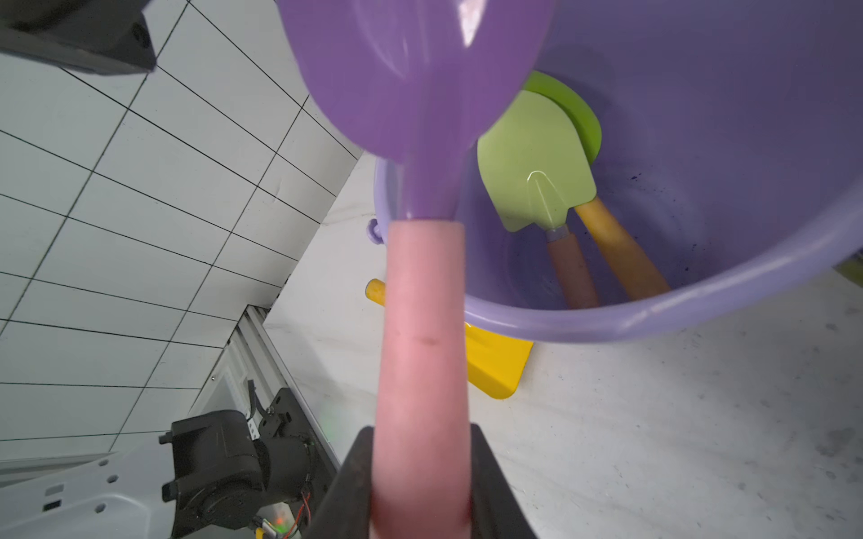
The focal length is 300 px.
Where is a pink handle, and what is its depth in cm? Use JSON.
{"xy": [420, 457], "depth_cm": 6.5}
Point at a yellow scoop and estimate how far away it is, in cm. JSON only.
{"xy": [499, 354], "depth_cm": 28.1}
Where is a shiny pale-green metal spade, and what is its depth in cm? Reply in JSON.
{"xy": [535, 169], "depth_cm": 22.6}
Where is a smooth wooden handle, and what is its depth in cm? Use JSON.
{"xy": [625, 249], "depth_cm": 21.7}
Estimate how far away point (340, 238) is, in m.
0.49
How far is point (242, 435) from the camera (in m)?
0.31
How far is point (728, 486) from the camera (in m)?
0.19
